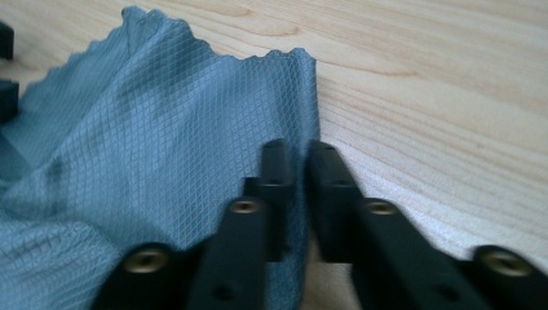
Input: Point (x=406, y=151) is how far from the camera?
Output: around 11.7 cm
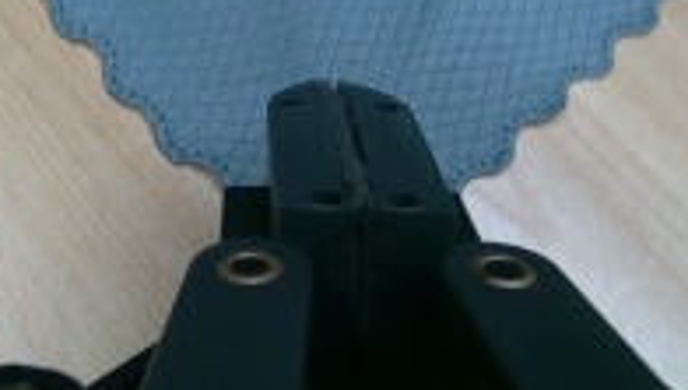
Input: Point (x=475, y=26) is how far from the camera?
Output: around 13.1 cm
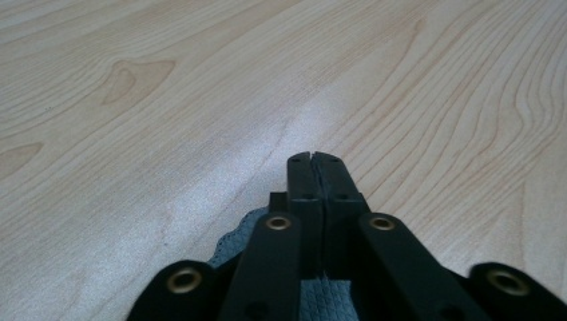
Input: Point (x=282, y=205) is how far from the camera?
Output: around 9.1 cm
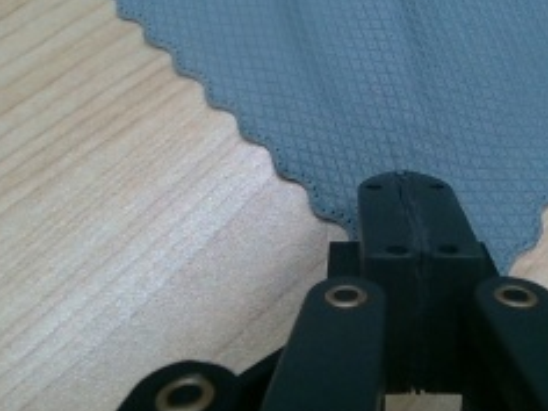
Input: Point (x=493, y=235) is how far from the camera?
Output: around 10.8 cm
